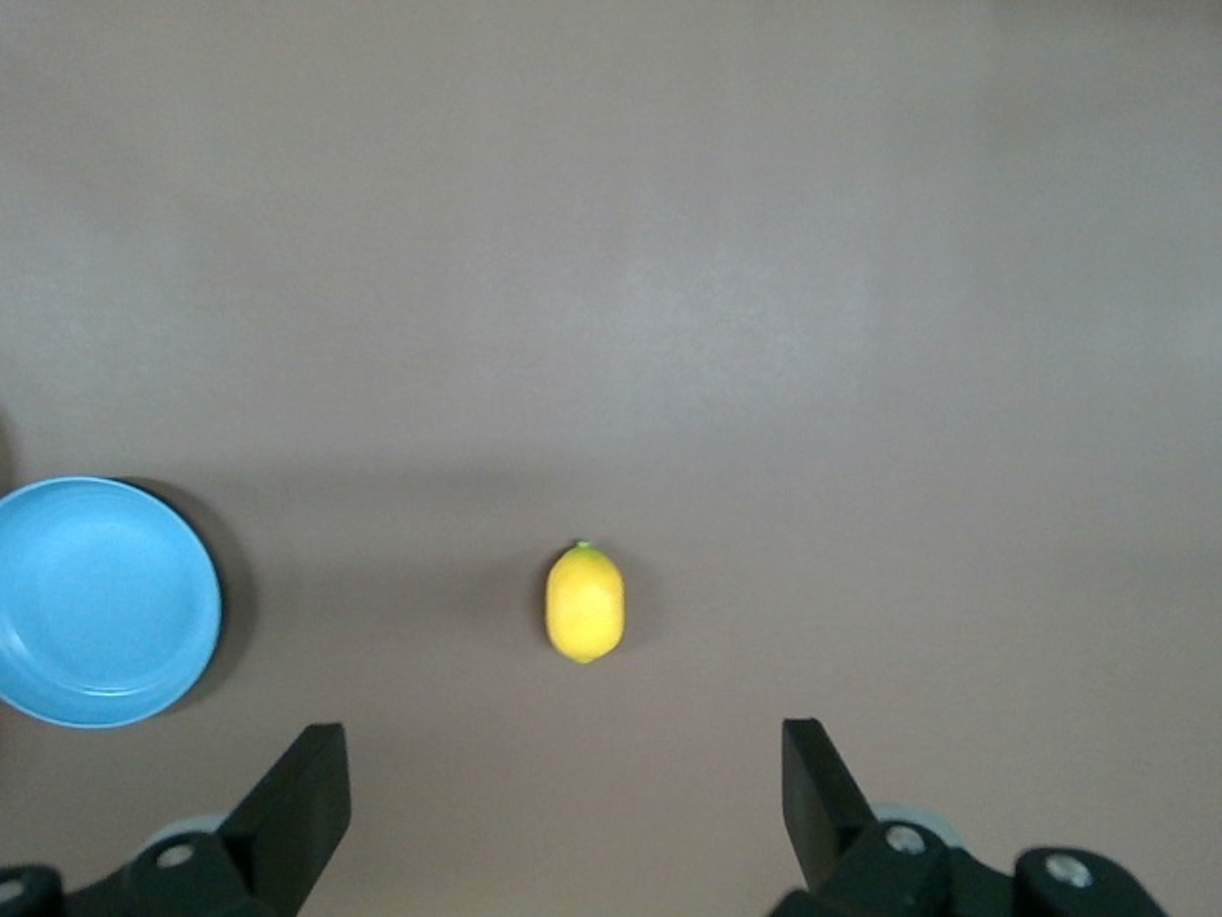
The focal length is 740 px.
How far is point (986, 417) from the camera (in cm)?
60.8
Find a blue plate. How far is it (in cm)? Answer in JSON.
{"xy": [107, 581], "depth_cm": 58.0}
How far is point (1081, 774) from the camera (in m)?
0.641
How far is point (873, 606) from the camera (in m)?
0.619
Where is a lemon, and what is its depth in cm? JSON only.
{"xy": [583, 581], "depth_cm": 55.1}
